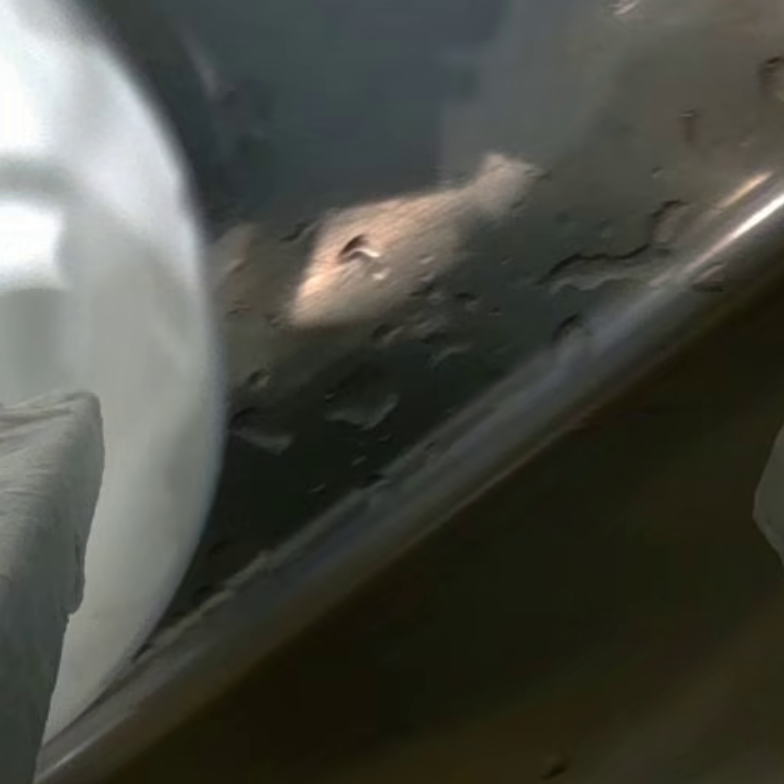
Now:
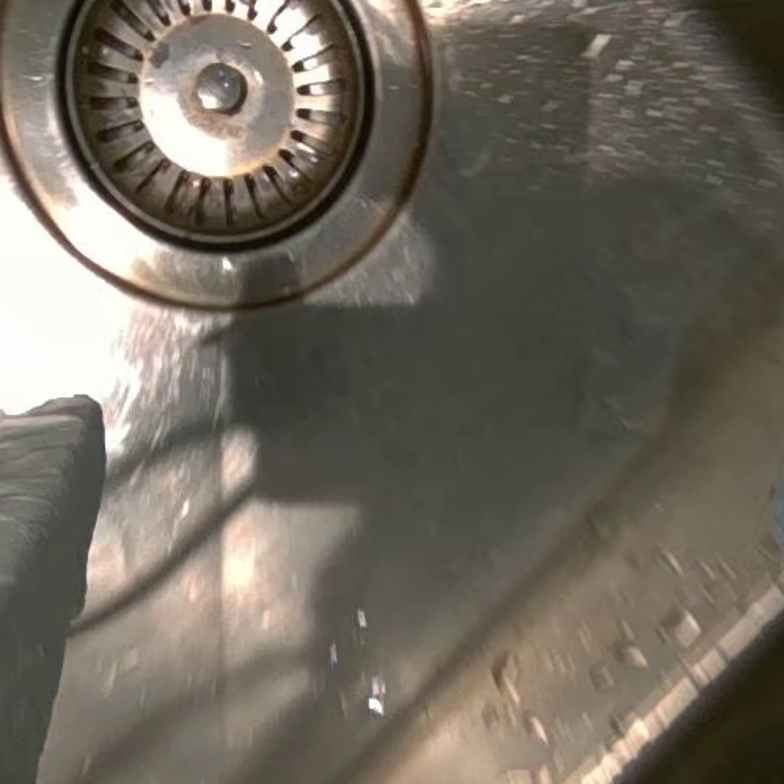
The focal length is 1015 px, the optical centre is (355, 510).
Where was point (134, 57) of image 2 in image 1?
out of view
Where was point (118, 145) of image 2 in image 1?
out of view
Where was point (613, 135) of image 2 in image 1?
out of view
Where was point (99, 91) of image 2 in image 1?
out of view
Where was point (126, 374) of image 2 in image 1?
out of view
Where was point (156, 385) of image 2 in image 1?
out of view
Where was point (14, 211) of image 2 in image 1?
out of view
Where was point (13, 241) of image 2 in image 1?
out of view
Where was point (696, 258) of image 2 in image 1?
out of view
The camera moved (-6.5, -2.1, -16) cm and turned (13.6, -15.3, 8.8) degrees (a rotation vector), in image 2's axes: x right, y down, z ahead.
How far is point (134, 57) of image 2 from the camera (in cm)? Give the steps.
Match in image 1: out of view, so can't triangulate
Depth by eye ~ 26.8 cm
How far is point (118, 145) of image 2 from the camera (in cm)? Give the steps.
Match in image 1: out of view, so can't triangulate
Depth by eye ~ 27.5 cm
